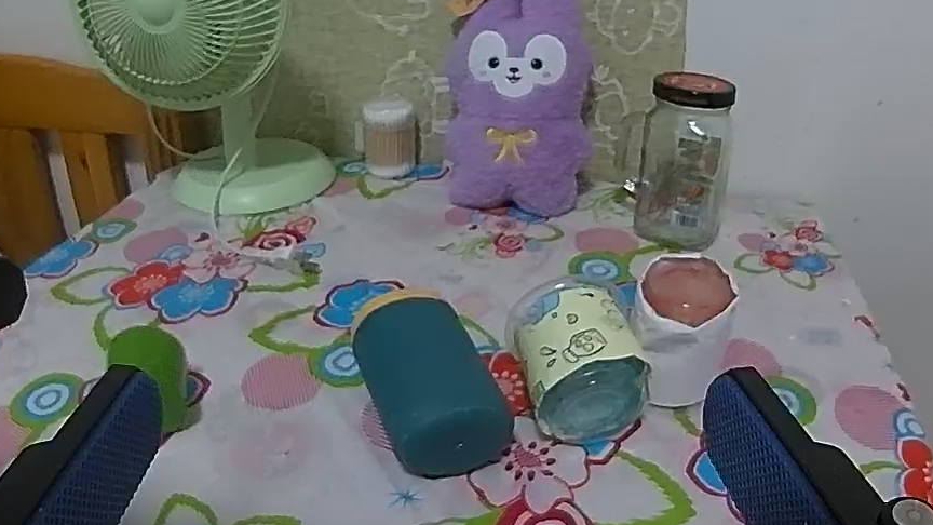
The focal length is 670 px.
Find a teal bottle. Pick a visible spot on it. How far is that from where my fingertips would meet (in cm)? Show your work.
Where the fingertips would meet: pixel (437, 369), depth ~ 12.9 cm
Teal bottle: pixel (431, 388), depth ~ 32.3 cm
Forward = object depth - fingertip depth = 32.3 - 12.9 = 19.4 cm
Right of the fingertips ~ -0.2 cm
Down from the fingertips ~ 6.5 cm
Distance = sqrt(forward**2 + right**2 + down**2) = sqrt(19.4**2 + (-0.2)**2 + 6.5**2) = 20.5 cm
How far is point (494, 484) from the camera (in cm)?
31.9
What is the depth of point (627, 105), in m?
0.660
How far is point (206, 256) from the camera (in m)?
0.545
